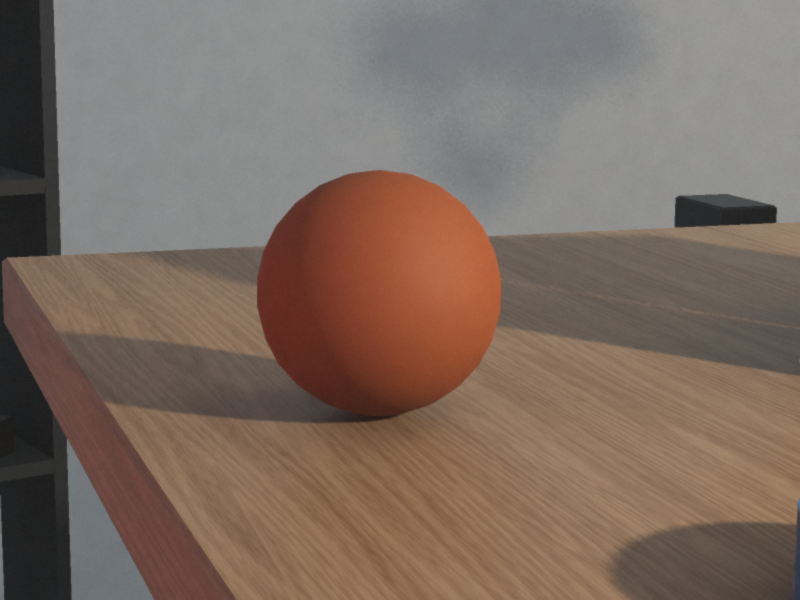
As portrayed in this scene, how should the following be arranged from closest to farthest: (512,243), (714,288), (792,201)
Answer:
(714,288) < (512,243) < (792,201)

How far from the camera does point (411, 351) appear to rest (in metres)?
0.42

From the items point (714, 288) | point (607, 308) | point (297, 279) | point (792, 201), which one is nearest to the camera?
point (297, 279)

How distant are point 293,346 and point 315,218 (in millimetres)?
34

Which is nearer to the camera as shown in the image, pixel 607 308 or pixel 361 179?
pixel 361 179

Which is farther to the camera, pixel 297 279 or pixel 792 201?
pixel 792 201

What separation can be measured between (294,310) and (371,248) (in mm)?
26

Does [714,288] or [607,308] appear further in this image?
[714,288]

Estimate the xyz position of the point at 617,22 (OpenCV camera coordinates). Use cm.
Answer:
(50.7, -64.7, 387.0)

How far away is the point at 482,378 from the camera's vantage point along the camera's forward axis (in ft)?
1.64

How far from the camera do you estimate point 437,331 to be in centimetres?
42.5

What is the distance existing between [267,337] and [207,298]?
178 millimetres

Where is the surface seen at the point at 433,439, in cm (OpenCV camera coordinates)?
(0.9, 3.6, 43.3)

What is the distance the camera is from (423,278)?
422 mm

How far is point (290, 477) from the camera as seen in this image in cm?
39.9

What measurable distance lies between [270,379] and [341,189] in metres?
0.08

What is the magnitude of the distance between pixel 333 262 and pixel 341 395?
0.122 ft

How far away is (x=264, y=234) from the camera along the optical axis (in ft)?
13.56

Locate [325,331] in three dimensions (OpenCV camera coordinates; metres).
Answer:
(-0.019, 0.008, 0.424)

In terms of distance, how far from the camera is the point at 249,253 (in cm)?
72.0

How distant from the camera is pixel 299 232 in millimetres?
432

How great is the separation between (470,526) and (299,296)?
9.0 cm

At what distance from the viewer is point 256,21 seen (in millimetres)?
4037
